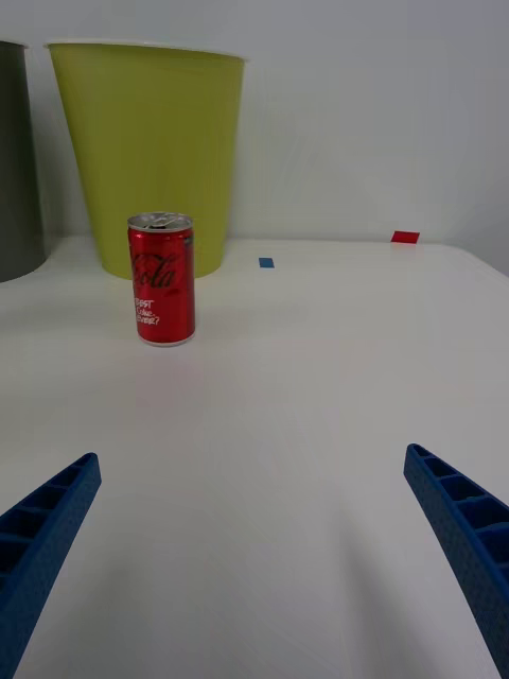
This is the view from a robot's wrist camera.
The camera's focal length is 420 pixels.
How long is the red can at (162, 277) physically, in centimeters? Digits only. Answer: 11
